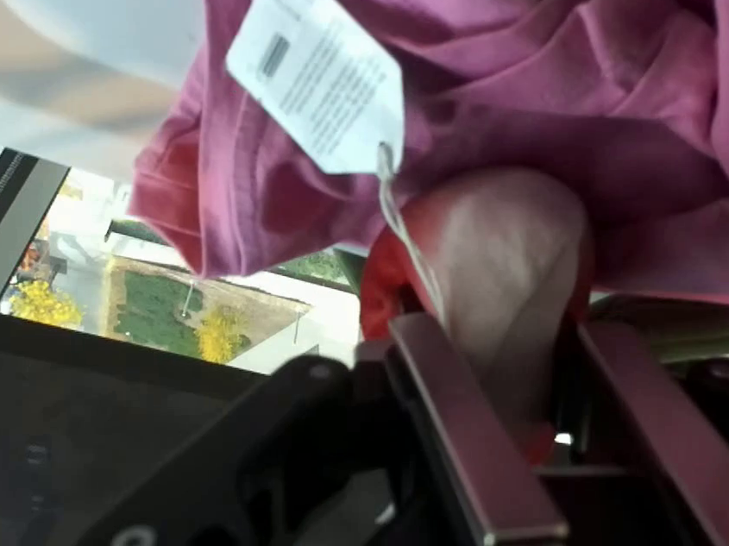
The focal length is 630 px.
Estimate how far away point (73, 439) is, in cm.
84.1
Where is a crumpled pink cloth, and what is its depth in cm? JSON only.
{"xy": [637, 53], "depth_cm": 12.7}
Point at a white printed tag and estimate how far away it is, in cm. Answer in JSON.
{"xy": [325, 72], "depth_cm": 14.3}
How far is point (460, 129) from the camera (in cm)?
13.9
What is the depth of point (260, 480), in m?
0.09
